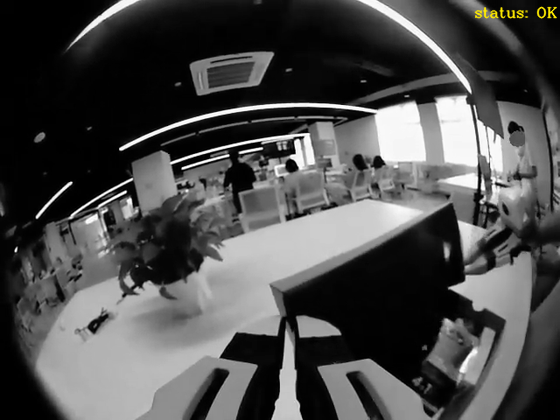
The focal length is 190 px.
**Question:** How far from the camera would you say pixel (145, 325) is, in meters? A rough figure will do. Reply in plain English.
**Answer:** Somewhere near 0.4 meters.

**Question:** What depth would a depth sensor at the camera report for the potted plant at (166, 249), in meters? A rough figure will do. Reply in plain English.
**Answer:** About 0.4 meters from the camera.

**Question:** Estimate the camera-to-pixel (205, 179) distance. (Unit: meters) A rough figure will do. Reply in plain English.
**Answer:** Maybe 5.3 meters.

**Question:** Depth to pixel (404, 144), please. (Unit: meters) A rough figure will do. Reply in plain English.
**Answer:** I'd say 4.0 meters.

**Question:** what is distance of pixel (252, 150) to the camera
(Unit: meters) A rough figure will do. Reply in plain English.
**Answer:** Pixel (252, 150) sits about 5.5 meters away.

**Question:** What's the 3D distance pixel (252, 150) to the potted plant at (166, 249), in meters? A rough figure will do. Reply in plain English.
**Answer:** I get 5.8 meters.

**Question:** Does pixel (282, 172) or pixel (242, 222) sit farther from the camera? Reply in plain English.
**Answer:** Pixel (282, 172) lies farther out.

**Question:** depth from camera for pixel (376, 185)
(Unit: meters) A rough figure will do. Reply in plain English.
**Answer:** That's 3.2 meters.

